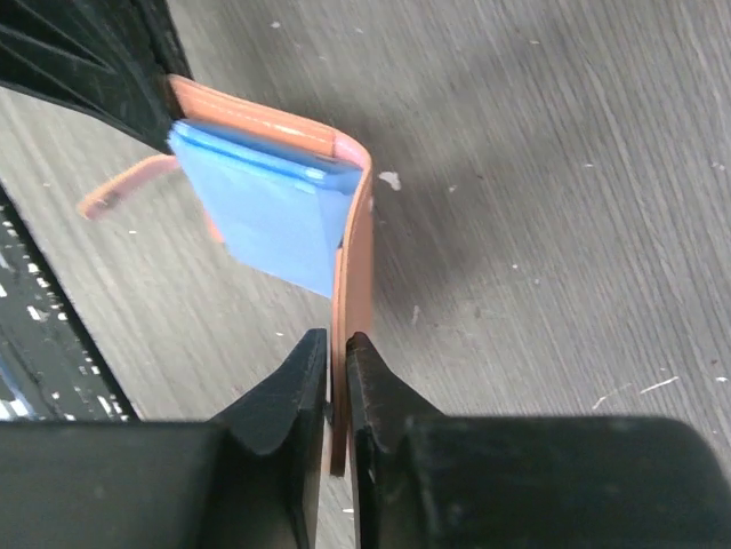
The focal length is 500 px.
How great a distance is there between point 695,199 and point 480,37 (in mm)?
109

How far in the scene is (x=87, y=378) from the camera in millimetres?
281

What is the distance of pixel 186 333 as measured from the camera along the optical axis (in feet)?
0.858

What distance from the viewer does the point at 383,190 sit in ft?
0.733

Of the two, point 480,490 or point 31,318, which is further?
point 31,318

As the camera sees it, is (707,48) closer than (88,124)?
Yes

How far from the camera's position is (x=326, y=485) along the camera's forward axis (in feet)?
0.898

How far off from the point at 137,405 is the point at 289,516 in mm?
244

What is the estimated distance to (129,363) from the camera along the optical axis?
10.76 inches

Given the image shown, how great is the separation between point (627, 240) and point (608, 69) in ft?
0.229

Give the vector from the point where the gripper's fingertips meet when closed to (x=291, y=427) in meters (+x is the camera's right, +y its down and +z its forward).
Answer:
(-0.002, 0.004, -0.071)

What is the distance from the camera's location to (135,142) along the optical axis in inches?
9.31

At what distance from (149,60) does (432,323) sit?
16.0 cm

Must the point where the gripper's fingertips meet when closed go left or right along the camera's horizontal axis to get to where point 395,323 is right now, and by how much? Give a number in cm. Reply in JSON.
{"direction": "right", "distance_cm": 2.4}

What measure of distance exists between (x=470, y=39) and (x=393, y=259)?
3.82 inches

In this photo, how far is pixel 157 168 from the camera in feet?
0.780

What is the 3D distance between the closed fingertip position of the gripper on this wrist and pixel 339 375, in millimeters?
28

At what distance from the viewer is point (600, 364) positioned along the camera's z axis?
22.9 centimetres

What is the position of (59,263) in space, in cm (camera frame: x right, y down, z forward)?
(-16.8, -0.6, 26.3)

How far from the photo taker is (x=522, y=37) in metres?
0.198

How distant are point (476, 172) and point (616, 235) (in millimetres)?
64

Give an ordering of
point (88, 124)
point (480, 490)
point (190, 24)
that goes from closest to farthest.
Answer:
point (480, 490), point (190, 24), point (88, 124)

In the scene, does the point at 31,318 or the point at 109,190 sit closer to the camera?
the point at 109,190

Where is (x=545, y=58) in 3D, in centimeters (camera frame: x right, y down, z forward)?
(7.1, -8.5, 19.9)

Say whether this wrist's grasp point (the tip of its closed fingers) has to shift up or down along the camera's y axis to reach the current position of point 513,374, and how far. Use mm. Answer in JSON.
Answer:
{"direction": "down", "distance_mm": 28}

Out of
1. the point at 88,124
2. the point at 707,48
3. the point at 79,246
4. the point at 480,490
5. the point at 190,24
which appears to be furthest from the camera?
the point at 79,246

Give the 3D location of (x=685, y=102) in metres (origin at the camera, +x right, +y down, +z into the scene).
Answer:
(0.123, -0.066, 0.195)
